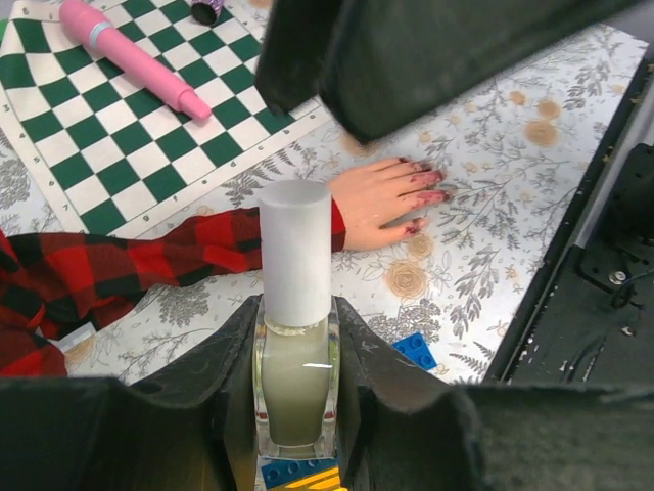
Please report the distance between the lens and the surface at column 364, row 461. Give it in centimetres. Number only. 6.6
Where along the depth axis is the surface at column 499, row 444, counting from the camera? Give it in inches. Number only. 1.3
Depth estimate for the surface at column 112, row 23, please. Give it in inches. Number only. 22.0
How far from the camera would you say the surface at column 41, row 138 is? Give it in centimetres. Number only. 48.1
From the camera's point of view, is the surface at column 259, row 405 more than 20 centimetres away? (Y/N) N.
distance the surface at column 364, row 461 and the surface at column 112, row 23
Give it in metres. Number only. 0.654
